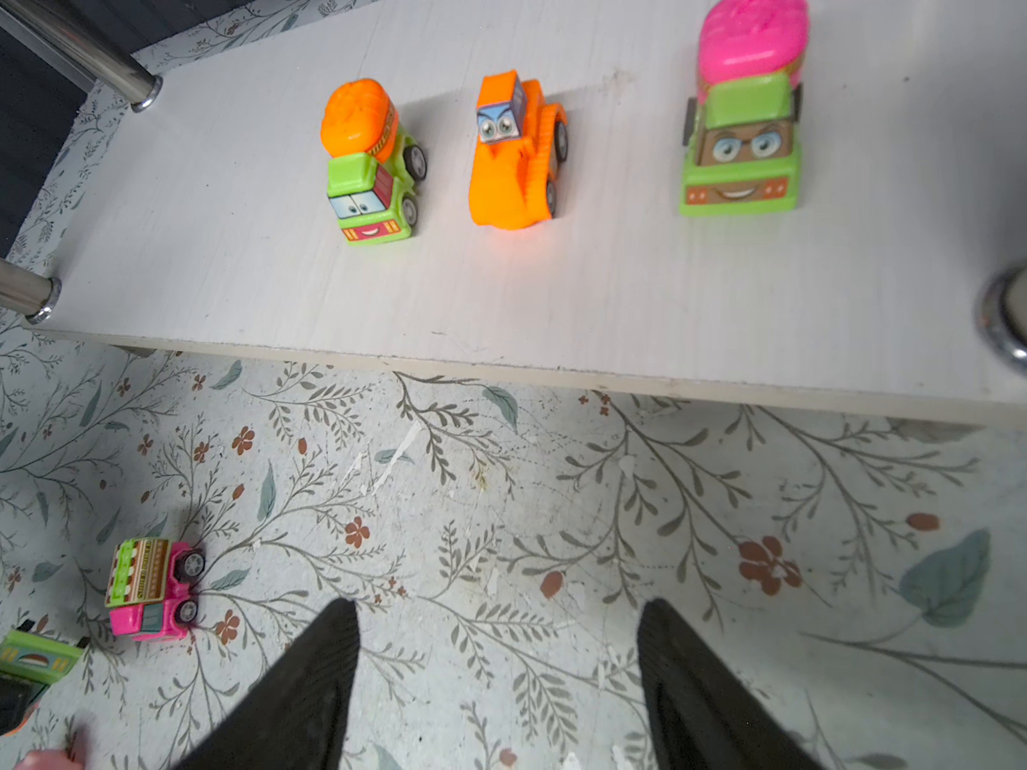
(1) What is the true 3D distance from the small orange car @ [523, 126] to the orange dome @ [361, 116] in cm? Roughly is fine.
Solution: 6 centimeters
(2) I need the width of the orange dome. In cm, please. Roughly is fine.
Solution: 3 centimeters
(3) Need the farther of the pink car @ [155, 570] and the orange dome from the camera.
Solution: the pink car
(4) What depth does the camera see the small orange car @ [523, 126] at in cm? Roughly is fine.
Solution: 14 centimeters
